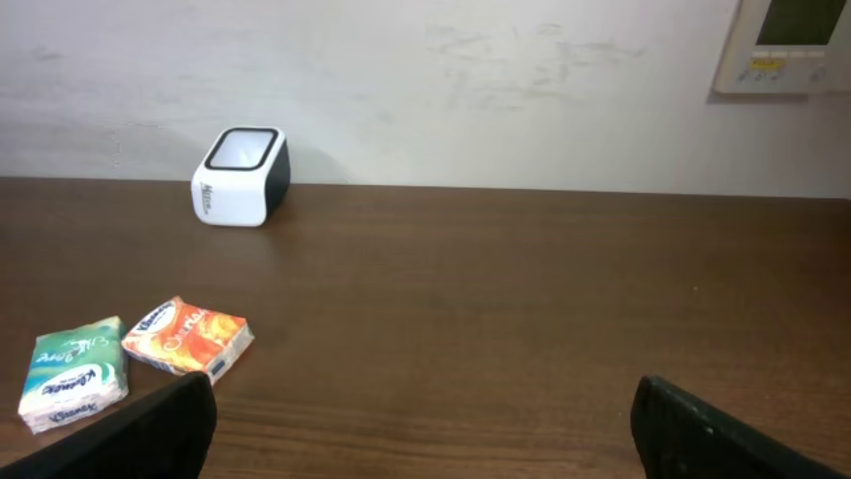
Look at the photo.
Query: Suppose the image is cut down the middle and the two halves trade places. Would the orange packet near <188, 338> then sit in the right-hand half?
Result: yes
Query: If a pan meant to centre the orange packet near <188, 338> went the right way but far too far, which edge of the view would the orange packet near <188, 338> drift toward, left or right?
Result: right
